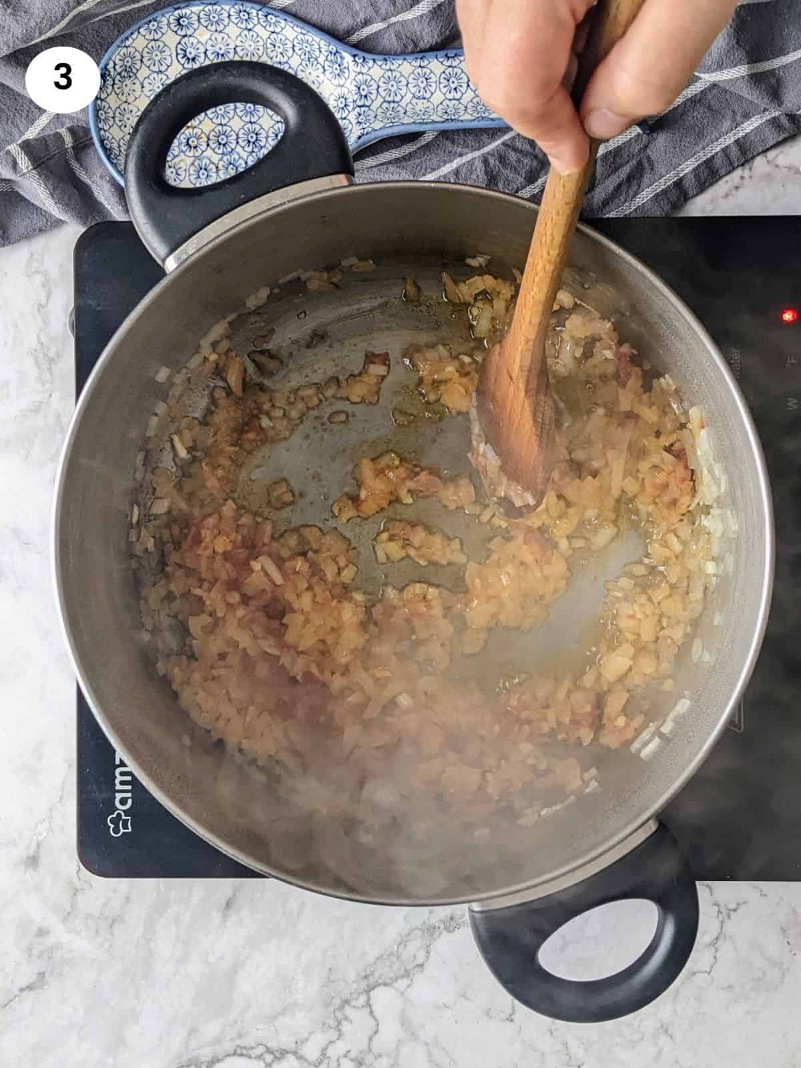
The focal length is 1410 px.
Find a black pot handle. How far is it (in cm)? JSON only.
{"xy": [266, 175], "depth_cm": 48.9}
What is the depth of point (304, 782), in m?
0.557
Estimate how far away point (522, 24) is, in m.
0.358
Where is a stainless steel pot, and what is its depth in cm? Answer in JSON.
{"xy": [106, 595], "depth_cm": 53.1}
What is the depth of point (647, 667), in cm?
55.7
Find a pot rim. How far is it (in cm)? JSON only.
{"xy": [740, 672], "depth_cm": 49.2}
